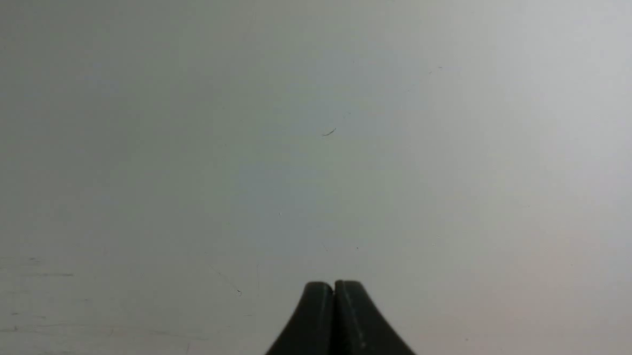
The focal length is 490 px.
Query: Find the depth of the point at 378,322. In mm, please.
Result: 91
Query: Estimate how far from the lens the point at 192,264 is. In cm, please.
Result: 83.2
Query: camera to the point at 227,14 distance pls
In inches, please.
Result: 31.0
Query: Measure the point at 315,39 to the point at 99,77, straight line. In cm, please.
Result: 36.5
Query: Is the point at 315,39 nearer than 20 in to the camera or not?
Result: no
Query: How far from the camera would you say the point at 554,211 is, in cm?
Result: 72.6
